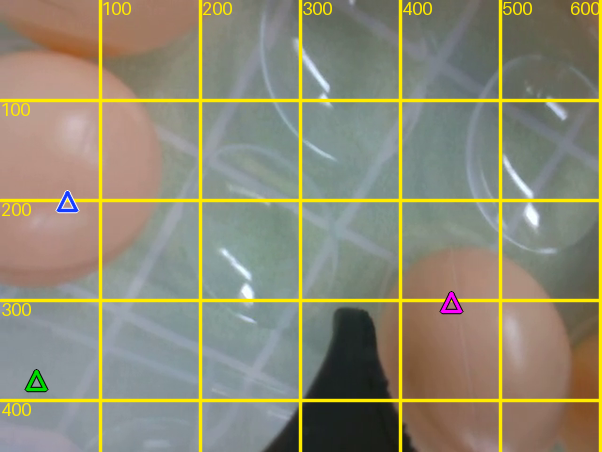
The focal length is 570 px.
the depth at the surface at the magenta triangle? Looks like 13.3cm.
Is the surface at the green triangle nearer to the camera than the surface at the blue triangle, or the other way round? The surface at the blue triangle.
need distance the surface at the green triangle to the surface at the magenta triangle Straight line: 11.6cm.
